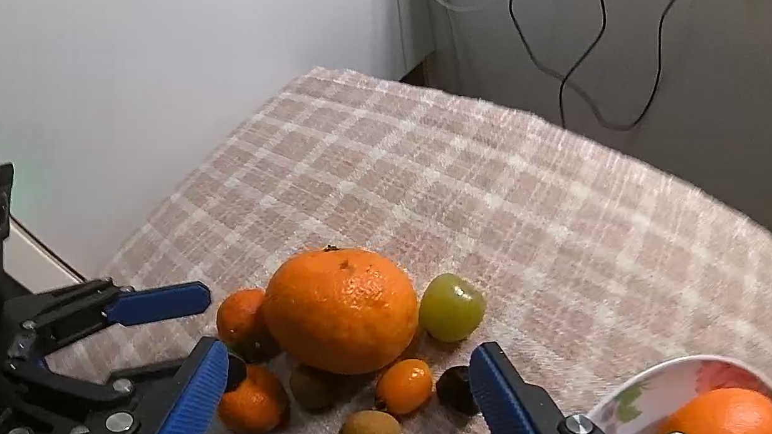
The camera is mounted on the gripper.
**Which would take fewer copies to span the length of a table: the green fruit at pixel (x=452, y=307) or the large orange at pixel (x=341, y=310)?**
The large orange

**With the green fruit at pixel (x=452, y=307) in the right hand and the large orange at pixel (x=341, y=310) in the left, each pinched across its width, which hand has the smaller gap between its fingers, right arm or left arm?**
Right arm

